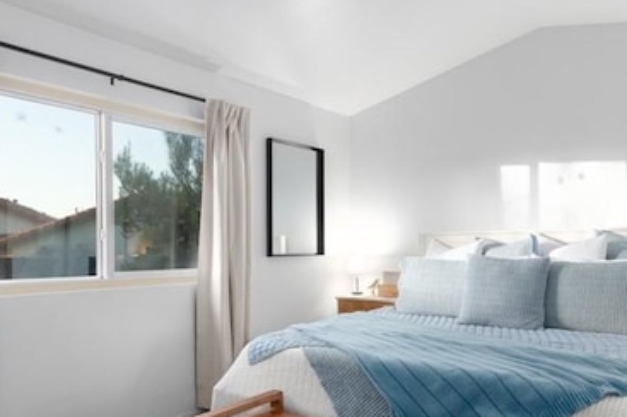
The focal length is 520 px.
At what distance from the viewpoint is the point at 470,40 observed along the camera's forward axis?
383 centimetres

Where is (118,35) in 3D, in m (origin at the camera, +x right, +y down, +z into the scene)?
(-1.09, -0.97, 3.18)

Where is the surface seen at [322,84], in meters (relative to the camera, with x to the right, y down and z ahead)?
(0.08, -0.96, 4.22)

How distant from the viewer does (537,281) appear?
2.69 m

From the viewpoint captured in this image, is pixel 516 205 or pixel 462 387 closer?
pixel 462 387

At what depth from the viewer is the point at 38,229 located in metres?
2.99

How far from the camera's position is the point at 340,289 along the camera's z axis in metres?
4.73

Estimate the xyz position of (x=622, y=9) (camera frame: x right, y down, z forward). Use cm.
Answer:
(197, -126, 326)

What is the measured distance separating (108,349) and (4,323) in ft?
1.90

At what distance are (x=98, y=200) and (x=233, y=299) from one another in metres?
1.04

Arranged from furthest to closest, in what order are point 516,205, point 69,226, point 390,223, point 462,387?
point 390,223
point 516,205
point 69,226
point 462,387

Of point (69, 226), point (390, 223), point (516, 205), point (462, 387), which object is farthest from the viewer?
point (390, 223)

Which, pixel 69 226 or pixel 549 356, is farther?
pixel 69 226

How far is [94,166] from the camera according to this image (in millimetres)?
3235

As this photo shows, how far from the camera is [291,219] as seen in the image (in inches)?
167

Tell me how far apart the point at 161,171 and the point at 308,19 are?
1.34 m

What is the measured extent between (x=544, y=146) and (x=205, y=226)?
8.04 ft

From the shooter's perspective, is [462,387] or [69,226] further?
[69,226]

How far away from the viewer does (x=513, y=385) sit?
1655mm

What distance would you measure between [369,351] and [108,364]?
1730 millimetres

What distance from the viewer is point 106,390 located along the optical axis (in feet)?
10.0

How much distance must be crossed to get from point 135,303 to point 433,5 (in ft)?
8.50

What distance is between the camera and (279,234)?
412 cm
